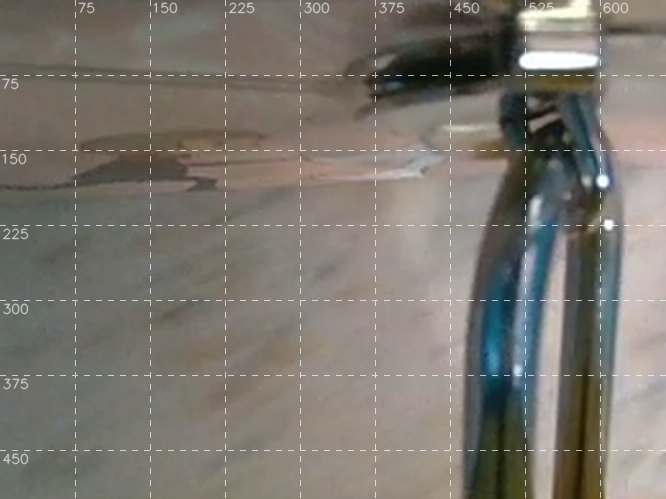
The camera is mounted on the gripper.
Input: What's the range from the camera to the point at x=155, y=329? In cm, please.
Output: It's about 11.0 cm away.
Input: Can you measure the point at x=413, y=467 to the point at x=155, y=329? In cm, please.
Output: ~3.2 cm
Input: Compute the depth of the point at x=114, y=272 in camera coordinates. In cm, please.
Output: Somewhere near 11.0 cm.
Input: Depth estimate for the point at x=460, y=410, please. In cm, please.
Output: Maybe 11.4 cm.
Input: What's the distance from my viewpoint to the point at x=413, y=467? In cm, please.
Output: Roughly 11.2 cm.
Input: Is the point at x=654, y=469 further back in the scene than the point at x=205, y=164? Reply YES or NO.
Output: YES
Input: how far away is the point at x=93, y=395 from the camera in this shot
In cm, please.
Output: The depth is 10.8 cm.
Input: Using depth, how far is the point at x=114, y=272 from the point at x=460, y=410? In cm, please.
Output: Around 4.0 cm.
